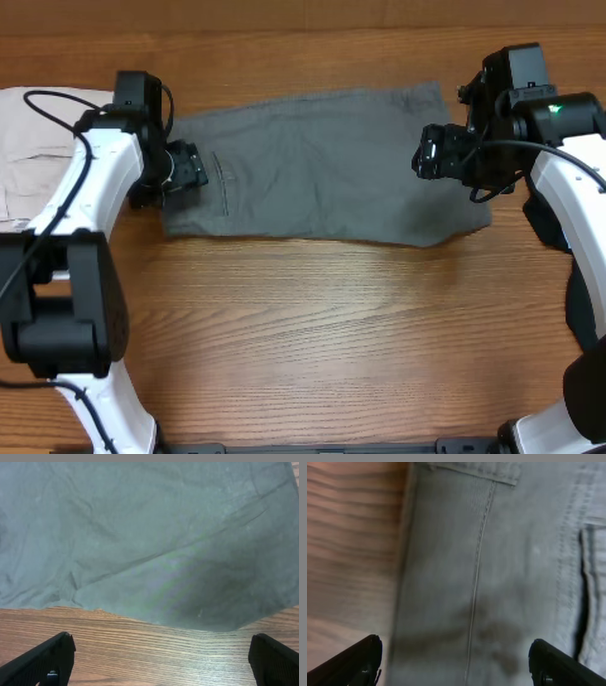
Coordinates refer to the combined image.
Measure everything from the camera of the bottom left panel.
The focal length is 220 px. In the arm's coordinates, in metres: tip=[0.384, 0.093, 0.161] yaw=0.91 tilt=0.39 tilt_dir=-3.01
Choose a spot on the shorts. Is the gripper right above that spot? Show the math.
Shorts: pixel (149, 532)
Where the gripper would land: (202, 572)
Offset right in the picture: about -0.066 m
Offset up in the picture: about 0.046 m
Picture right, in the arm's axes = (cos(yaw), sin(yaw)) = (cos(0.91), sin(0.91)) = (0.614, 0.790)
Picture up, in the arm's axes = (-sin(yaw), cos(yaw)) = (-0.790, 0.614)
Move = offset right * picture right + offset up * picture up = -0.066 * (0.614, 0.790) + 0.046 * (-0.790, 0.614) = (-0.077, -0.024) m
Goal = tip + move = (0.384, 0.093) + (-0.077, -0.024) = (0.307, 0.069) m
Length of the move = sqrt((-0.077)^2 + (-0.024)^2) = 0.081 m
Lined up (within 0.02 m)? 0.081 >= 0.02, so no
